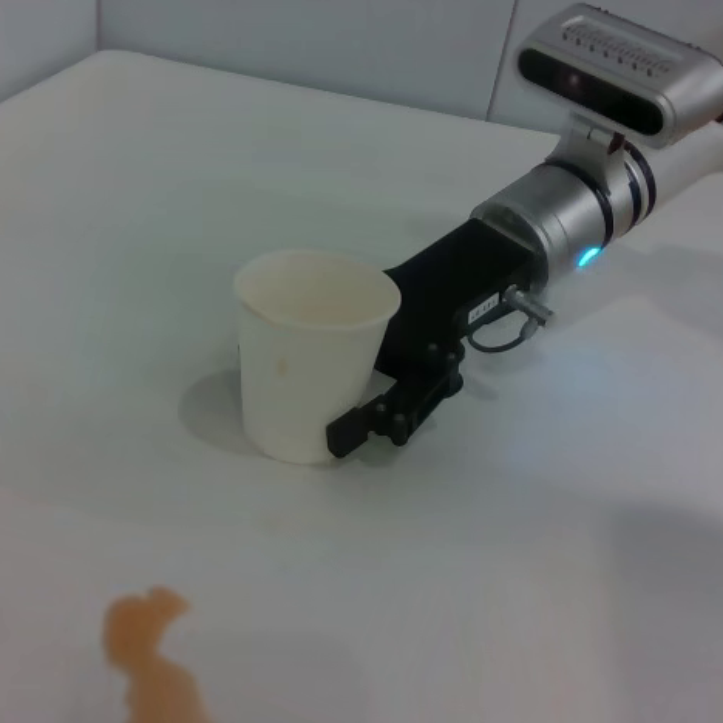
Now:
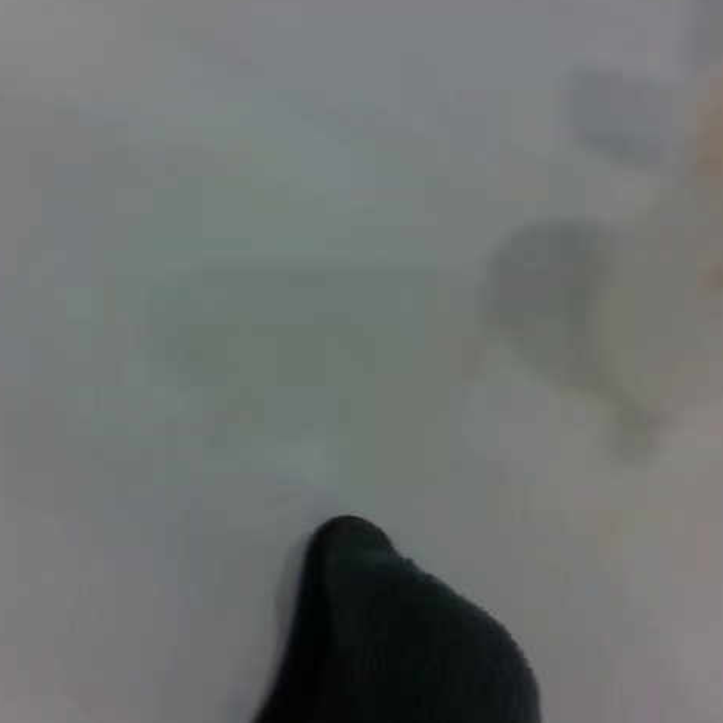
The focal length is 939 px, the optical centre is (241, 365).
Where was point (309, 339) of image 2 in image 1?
[89, 450]
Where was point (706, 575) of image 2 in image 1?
[341, 538]
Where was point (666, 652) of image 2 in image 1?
[316, 579]
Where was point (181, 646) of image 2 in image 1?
[13, 614]
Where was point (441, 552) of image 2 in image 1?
[176, 547]
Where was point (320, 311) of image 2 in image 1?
[96, 434]
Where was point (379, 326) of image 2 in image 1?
[134, 438]
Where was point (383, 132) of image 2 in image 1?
[134, 335]
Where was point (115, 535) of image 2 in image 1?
out of view
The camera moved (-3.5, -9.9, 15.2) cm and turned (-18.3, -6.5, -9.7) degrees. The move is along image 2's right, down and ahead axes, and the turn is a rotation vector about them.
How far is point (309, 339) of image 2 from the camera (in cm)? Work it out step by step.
In image 1: (89, 450)
Lens distortion: small
Corrected for the turn = (89, 450) rotated by (18.3, 6.5, 9.7) degrees = (208, 129)
Disparity in y = 129 - 339 = -210 px
Pixels from centre = 129 - 365 = -236 px
Depth = (focal length · move down - pixels from centre · move ahead) / disparity = (939 · (-9.9) - (-236) · 15.2) / (-210) = (-9296.1 - (-3587.2)) / (-210) = -5708.9 / (-210) = 27.2 cm
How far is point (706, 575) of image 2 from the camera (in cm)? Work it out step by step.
In image 1: (341, 538)
Lens distortion: small
Corrected for the turn = (341, 538) rotated by (18.3, 6.5, 9.7) degrees = (444, 261)
Disparity in y = 261 - 575 = -314 px
Pixels from centre = 261 - 365 = -104 px
Depth = (focal length · move down - pixels from centre · move ahead) / disparity = (939 · (-9.9) - (-104) · 15.2) / (-314) = (-9296.1 - (-1580.8)) / (-314) = -7715.3 / (-314) = 24.6 cm
